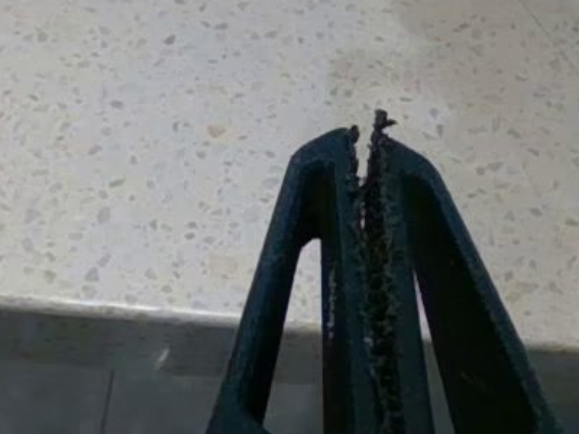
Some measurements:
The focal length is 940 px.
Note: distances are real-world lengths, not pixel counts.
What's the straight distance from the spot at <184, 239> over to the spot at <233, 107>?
about 4.8 centimetres
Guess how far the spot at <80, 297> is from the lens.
about 24.6 centimetres
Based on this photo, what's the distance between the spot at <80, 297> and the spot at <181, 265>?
about 2.8 centimetres
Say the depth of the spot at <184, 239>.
about 25.6 centimetres
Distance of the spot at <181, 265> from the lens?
about 25.2 centimetres
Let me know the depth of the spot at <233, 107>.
about 28.1 centimetres
